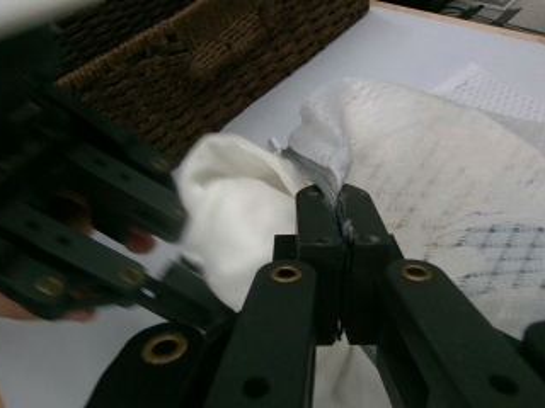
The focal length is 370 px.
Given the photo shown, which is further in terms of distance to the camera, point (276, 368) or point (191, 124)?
point (191, 124)

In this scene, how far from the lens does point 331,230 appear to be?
0.086 meters

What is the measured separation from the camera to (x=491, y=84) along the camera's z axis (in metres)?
0.299

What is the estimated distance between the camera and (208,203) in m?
0.120

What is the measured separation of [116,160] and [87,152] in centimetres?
1.1

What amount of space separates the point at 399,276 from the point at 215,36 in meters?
0.297

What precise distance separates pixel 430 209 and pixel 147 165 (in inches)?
4.87

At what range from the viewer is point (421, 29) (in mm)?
374

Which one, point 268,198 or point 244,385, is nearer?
point 244,385

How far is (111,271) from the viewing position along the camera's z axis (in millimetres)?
125

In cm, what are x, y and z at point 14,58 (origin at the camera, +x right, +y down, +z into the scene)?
(-6.6, -3.8, 10.2)

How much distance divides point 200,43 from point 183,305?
242 millimetres

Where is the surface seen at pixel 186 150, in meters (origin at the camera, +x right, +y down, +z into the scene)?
(-0.079, -0.050, 0.353)

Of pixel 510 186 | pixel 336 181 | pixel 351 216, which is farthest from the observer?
pixel 510 186

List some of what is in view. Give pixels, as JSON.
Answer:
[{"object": "mesh bag", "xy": [474, 196]}]

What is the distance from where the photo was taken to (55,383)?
0.874 ft

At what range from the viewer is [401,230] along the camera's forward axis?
6.40 inches

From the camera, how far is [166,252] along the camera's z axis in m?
0.302
